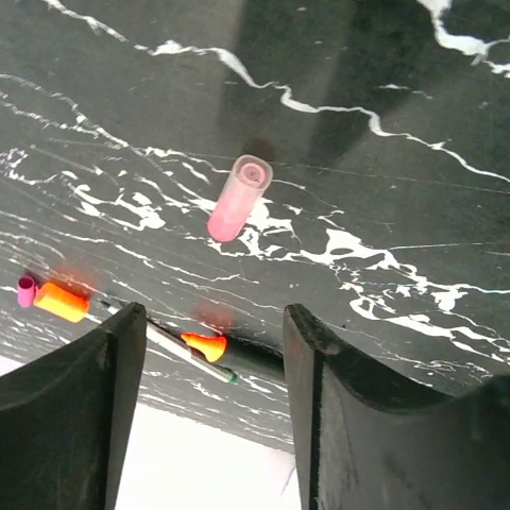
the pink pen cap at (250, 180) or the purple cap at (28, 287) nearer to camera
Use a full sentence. Checking the pink pen cap at (250, 180) against the purple cap at (28, 287), the one with less depth is the pink pen cap.
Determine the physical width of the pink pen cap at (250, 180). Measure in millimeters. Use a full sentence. To grasp the pink pen cap at (250, 180), the gripper must open about 11 mm.
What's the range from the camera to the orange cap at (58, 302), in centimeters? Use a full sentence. Relative to the camera, the orange cap at (58, 302) sits at a depth of 31.1 cm.
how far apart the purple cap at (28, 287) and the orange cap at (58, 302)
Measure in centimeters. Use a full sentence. Measured in 3D, the distance from the purple cap at (28, 287) to the orange cap at (58, 302) is 2.8 cm.
